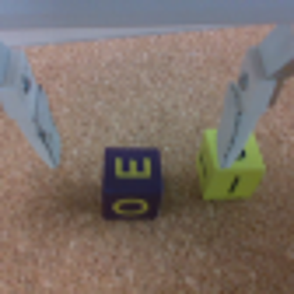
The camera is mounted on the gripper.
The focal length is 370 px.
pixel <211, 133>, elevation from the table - 3.7 cm.
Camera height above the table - 21.4 cm.
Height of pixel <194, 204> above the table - 0.0 cm.
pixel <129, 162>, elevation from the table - 3.3 cm.
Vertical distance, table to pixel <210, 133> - 3.7 cm.
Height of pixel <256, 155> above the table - 3.6 cm.
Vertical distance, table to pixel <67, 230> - 0.0 cm.
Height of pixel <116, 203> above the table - 2.0 cm.
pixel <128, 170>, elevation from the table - 3.3 cm.
